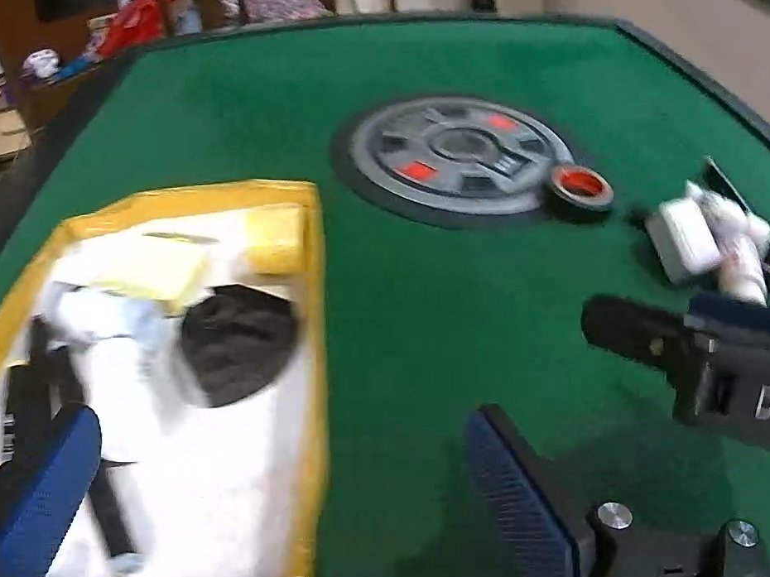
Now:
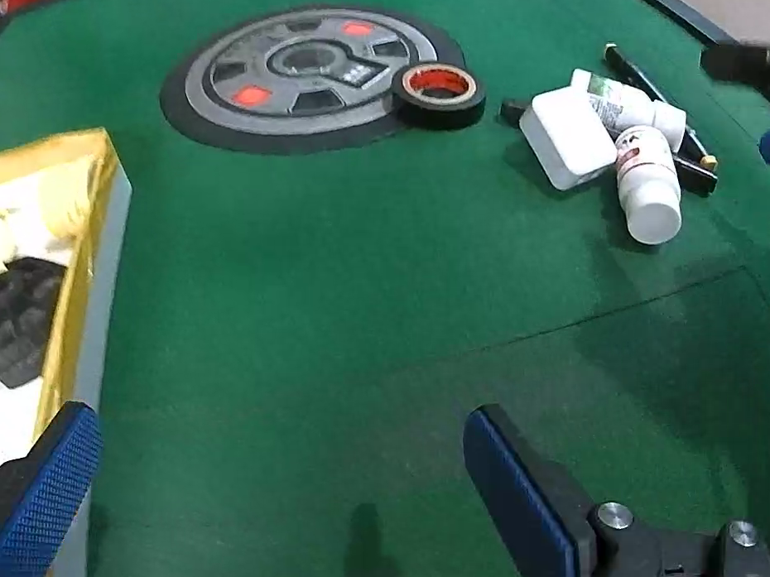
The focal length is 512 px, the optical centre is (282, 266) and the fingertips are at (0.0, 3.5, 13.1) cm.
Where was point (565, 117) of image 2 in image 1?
[688, 225]
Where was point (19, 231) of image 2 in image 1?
[219, 260]
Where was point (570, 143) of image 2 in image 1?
[690, 248]
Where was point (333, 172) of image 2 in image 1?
[496, 251]
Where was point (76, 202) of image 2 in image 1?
[285, 244]
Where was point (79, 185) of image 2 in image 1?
[287, 229]
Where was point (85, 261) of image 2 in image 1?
[321, 300]
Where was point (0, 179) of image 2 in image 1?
[198, 209]
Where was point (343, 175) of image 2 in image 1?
[506, 255]
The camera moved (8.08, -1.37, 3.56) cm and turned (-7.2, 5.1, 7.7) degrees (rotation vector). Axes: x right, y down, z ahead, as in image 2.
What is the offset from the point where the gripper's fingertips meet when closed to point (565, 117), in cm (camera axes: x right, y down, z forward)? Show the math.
Match in image 1: (688, 225)
Lens distortion: too large to triangulate
Estimated depth ≈ 22.9 cm
Right of the camera ≈ 14.8 cm
Down from the camera ≈ -7.8 cm
Offset = (right, down, depth) − fingertips = (14.8, -7.8, 22.9) − (0.0, 3.5, 13.1) = (14.8, -11.3, 9.8) cm
If I closed now, would that point be between the fingertips? no
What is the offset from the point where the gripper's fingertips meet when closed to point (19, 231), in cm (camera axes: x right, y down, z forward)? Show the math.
Match in image 1: (219, 260)
Lens distortion: too large to triangulate
Estimated depth ≈ 27.5 cm
Right of the camera ≈ -15.6 cm
Down from the camera ≈ -2.1 cm
Offset = (right, down, depth) − fingertips = (-15.6, -2.1, 27.5) − (0.0, 3.5, 13.1) = (-15.6, -5.6, 14.4) cm
If I closed now, would that point be between the fingertips? no
